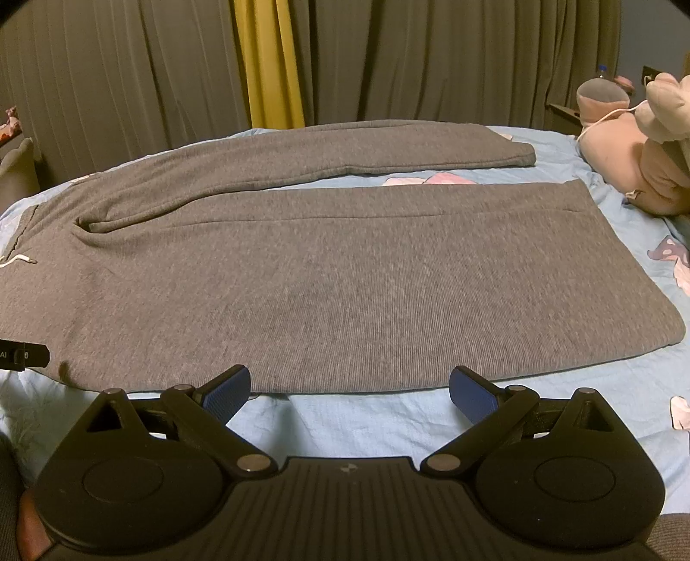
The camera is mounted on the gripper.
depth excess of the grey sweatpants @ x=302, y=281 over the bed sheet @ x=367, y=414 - 0.059 m
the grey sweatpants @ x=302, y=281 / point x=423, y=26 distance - 1.196 m
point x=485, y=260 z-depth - 0.236 m
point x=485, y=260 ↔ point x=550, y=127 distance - 1.206 m
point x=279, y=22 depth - 0.764 m
